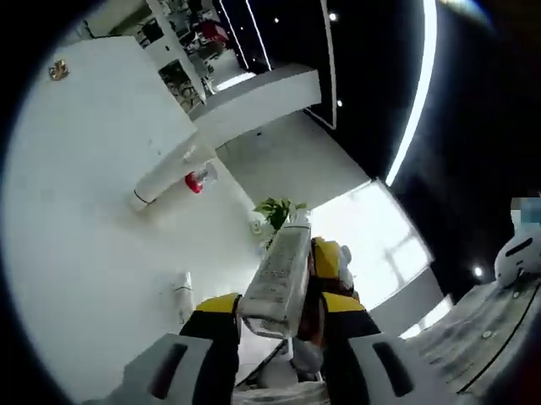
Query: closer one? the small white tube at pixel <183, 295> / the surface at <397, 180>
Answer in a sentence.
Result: When the small white tube at pixel <183, 295> and the surface at <397, 180> are compared by distance to the camera, the closer is the small white tube at pixel <183, 295>.
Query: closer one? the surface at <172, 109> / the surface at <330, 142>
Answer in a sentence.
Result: When the surface at <172, 109> and the surface at <330, 142> are compared by distance to the camera, the closer is the surface at <172, 109>.
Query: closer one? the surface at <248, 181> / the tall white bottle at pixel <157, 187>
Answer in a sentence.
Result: When the surface at <248, 181> and the tall white bottle at pixel <157, 187> are compared by distance to the camera, the closer is the tall white bottle at pixel <157, 187>.
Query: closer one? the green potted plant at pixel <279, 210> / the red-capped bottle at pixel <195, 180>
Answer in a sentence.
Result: When the green potted plant at pixel <279, 210> and the red-capped bottle at pixel <195, 180> are compared by distance to the camera, the closer is the red-capped bottle.
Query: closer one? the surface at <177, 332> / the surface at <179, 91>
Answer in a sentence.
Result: When the surface at <177, 332> and the surface at <179, 91> are compared by distance to the camera, the closer is the surface at <177, 332>.
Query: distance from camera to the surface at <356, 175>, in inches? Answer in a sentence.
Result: In camera coordinates, the surface at <356, 175> has a depth of 105.5 inches.
